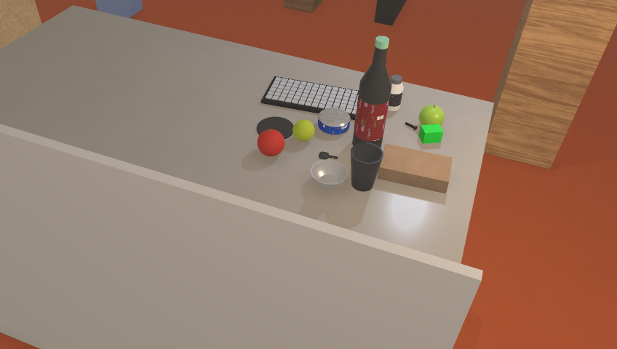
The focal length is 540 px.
So is the box near [415, 168] further from the camera than 0.8 m, would you say? Yes or no?
Answer:
Yes.
What is the distance between the camera and the ball near [303, 130] in metres? Just the number.
Answer:
1.37
0.7 m — is the block near [431, 134] closer than that to the camera? Yes or no?
Answer:
No.
